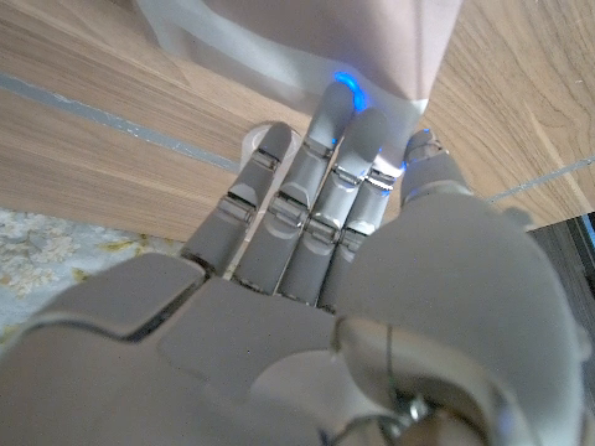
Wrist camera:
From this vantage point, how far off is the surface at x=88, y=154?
31.5 cm, roughly.
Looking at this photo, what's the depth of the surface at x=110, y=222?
45.2 cm, roughly.
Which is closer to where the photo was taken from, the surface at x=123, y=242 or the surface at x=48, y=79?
The surface at x=48, y=79 is nearer.
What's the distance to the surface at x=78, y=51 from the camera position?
The surface at x=78, y=51 sits about 21.5 cm away.
